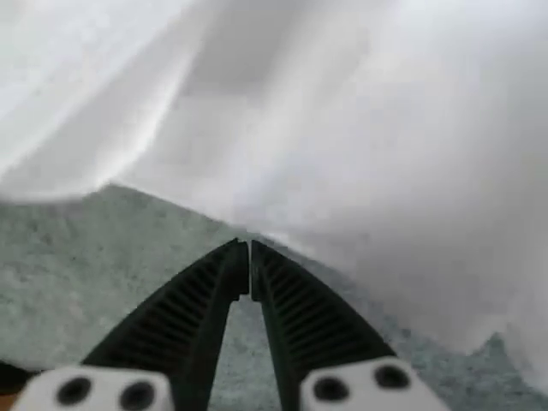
Q1. Depth of the point at (435, 289) minus depth of the point at (339, 116), in centimeters? No need to be exact.
A1. Roughly 3 cm.

Q2. Estimate the distance between the camera and the point at (428, 285). [centimeters] No need to be exact.
A2. Roughly 13 cm.

Q3. what is the distance from camera to the point at (91, 207) minus the distance to the point at (426, 167)
[centimeters] No need to be exact.
A3. Roughly 3 cm.

Q4. Which sits closer to the camera, the point at (315, 142) or the point at (406, 267), in this frame?
A4. The point at (315, 142).

Q5. Find the distance between the point at (91, 207) and the point at (428, 285). [centimeters] No need to be exact.
A5. Roughly 12 cm.

Q6. Please give distance of the point at (315, 142) from the point at (406, 267). [centimeters] No need to be exact.
A6. Roughly 6 cm.

